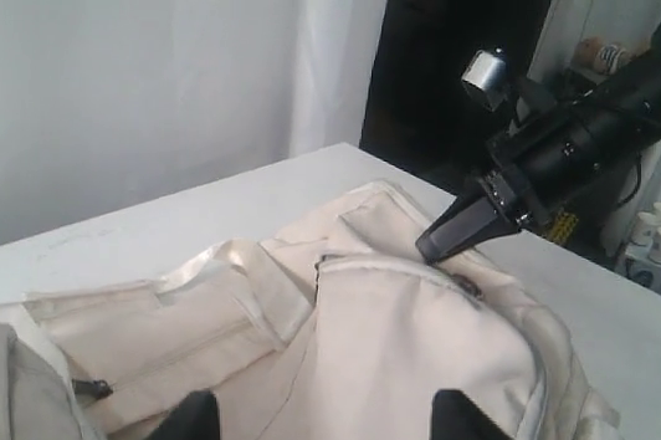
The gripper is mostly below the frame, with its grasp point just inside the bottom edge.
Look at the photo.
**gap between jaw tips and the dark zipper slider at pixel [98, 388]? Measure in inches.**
The Euclidean distance from the gripper fingertips to the dark zipper slider at pixel [98, 388] is 14.7 in.

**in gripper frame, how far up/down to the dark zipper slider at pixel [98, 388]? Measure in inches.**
For the arm to point straight at the dark zipper slider at pixel [98, 388], its up/down shift in the gripper frame is 6.6 in down.

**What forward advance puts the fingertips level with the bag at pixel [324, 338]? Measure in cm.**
Counting only the direction the gripper points, the bag at pixel [324, 338] is ahead of the jaw tips by 29.5 cm.

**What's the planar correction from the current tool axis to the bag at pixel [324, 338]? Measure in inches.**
To center the bag at pixel [324, 338] on the tool axis, the gripper moves 0.2 in right and 5.1 in down.

